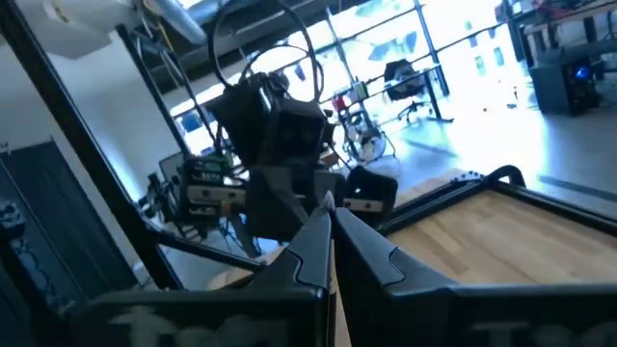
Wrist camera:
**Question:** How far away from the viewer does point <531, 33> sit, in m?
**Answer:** Approximately 3.290 m.

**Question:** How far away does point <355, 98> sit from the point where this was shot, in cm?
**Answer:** That's 438.7 cm.

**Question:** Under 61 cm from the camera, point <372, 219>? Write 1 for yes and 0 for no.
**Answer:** 1

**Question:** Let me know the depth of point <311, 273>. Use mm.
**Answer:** The camera is 64 mm from point <311, 273>.

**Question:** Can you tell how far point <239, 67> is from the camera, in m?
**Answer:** It's about 4.752 m away.

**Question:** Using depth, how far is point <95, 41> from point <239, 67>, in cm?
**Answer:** Around 182.4 cm, point to point.

